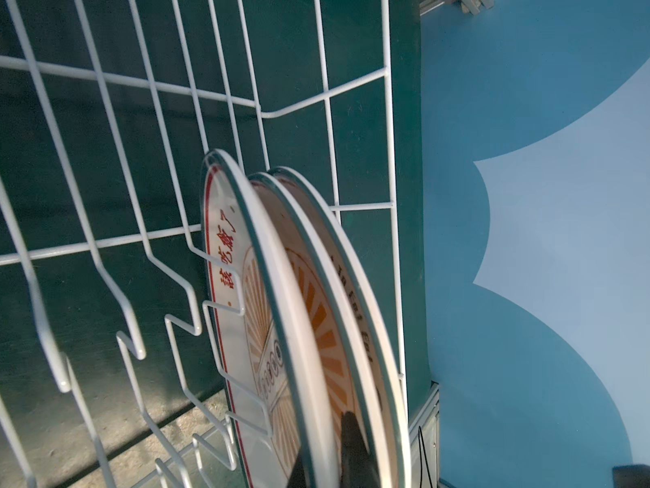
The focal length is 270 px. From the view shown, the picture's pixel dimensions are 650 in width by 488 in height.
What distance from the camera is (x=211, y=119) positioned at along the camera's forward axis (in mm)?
202

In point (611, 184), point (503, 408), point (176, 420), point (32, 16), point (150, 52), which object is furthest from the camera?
point (503, 408)

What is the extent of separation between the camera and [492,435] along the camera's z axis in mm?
562

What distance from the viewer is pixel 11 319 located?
0.141 metres

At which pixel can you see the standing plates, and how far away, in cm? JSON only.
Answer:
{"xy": [306, 338], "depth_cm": 7.3}

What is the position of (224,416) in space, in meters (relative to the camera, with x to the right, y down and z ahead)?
(-0.089, 0.142, 0.234)

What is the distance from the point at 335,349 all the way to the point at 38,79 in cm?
18.6

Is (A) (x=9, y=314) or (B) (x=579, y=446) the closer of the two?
(A) (x=9, y=314)

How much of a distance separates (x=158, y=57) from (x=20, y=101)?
0.072m

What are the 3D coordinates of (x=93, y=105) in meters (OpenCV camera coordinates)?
(-0.127, -0.071, 0.156)

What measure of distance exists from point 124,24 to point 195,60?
1.50 inches

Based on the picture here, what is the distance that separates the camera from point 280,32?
24.1 centimetres

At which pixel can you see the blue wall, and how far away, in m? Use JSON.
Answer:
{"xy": [576, 253], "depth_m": 0.405}

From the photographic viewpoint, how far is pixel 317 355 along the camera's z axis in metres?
0.074

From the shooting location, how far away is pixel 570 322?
0.430 meters

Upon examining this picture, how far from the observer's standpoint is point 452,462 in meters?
0.643

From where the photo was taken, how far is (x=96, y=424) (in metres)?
0.170

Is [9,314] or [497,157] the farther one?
[497,157]

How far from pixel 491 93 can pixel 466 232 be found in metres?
0.208
